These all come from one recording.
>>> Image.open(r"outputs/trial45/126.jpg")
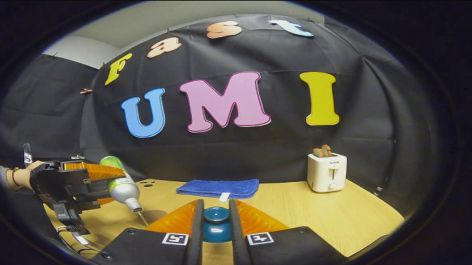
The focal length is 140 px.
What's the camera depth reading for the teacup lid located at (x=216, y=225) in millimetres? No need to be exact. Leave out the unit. 93
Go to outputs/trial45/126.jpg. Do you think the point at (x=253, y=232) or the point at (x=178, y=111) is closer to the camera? point at (x=253, y=232)
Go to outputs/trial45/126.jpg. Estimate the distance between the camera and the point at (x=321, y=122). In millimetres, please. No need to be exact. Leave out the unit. 457
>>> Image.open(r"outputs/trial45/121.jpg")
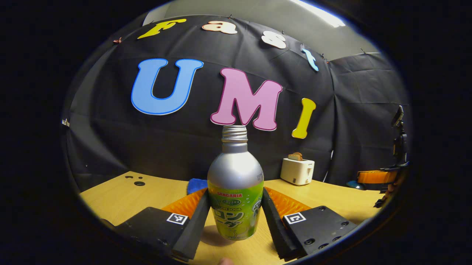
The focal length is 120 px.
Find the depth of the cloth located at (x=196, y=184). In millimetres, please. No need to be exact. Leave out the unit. 424
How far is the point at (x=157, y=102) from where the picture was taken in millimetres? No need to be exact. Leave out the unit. 394
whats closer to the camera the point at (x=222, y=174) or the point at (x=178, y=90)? point at (x=222, y=174)
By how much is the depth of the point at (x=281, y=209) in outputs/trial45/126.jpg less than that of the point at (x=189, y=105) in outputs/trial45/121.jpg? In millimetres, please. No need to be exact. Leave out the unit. 135
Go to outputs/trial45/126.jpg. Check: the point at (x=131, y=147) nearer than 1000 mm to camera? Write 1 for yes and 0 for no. 1
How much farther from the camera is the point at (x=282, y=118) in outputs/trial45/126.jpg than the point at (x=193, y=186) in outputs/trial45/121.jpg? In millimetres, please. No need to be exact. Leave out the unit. 93
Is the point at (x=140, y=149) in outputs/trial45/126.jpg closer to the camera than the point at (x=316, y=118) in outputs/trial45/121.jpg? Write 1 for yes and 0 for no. 1
